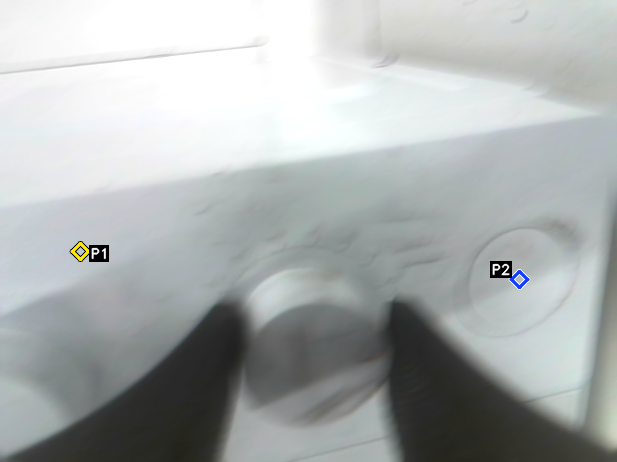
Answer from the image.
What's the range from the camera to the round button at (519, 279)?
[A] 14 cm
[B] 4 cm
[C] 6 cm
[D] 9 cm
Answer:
[A] 14 cm
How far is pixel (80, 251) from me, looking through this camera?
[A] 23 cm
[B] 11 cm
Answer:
[B] 11 cm
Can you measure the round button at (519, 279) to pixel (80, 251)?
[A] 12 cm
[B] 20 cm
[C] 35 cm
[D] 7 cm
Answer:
[A] 12 cm
